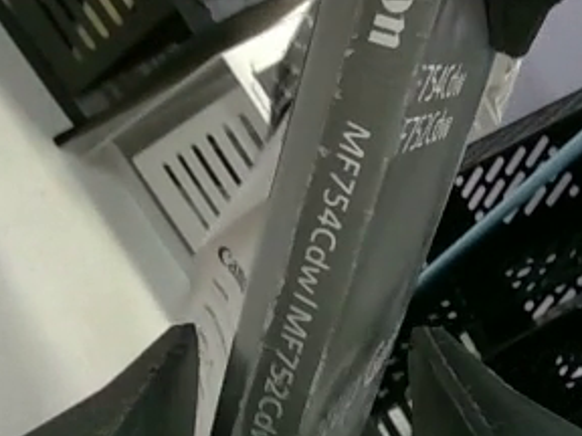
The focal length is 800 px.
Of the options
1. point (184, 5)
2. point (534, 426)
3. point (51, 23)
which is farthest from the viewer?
point (51, 23)

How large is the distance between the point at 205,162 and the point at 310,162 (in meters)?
0.322

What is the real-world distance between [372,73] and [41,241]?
1.153 feet

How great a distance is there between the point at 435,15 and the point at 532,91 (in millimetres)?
586

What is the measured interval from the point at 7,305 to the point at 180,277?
0.108m

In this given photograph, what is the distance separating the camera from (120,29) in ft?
1.278

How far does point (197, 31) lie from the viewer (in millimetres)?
359

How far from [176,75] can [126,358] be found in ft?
0.499

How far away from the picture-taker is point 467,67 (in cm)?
12.4

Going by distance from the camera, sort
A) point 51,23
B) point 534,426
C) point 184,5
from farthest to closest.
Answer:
point 51,23, point 184,5, point 534,426

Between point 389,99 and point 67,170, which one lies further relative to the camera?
point 67,170

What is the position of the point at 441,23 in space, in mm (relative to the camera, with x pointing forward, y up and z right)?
(96, 24, 18)

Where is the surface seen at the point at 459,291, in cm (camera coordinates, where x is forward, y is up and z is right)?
(62.1, -5.8, 13.2)

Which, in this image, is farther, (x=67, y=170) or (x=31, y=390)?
(x=67, y=170)

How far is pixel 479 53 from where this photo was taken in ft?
0.432

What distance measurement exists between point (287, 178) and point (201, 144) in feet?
1.028

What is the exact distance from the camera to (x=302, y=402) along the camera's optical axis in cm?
10.4

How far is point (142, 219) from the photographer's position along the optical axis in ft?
1.524

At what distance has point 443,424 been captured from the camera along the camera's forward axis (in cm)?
9.4

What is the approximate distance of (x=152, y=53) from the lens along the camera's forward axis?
387mm

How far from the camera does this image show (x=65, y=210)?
0.430 m

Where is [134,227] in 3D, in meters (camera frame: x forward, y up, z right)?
(0.458, -0.005, -0.089)
